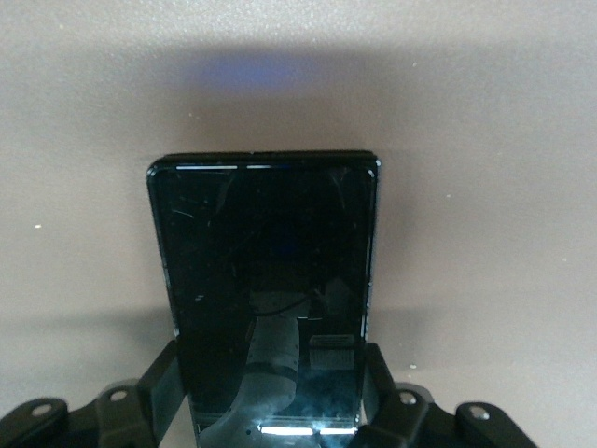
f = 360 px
The z-distance from the camera to the spot at (x=293, y=71) is 10 cm.
In this image, the depth of the spot at (x=278, y=153) is roughly 11 cm.
Along the depth axis, the spot at (x=243, y=390) lies beyond the spot at (x=307, y=148) by 2 cm.
The camera's distance to the spot at (x=578, y=189) comes out to 12 cm.
The spot at (x=558, y=256) sits 13 cm from the camera.
The image puts the spot at (x=35, y=203) at a depth of 12 cm.
